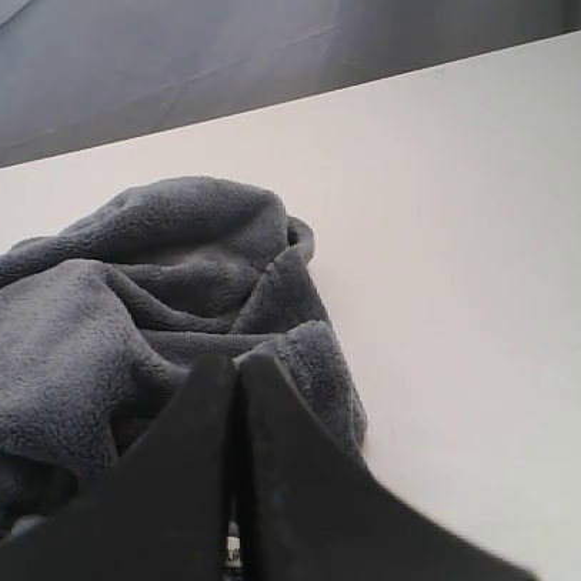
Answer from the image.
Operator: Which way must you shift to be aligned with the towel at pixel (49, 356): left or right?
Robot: Left.
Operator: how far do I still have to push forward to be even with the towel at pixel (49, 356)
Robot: 10.0 centimetres.
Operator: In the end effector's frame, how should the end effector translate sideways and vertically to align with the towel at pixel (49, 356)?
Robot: Left by 5.8 centimetres, down by 3.9 centimetres.
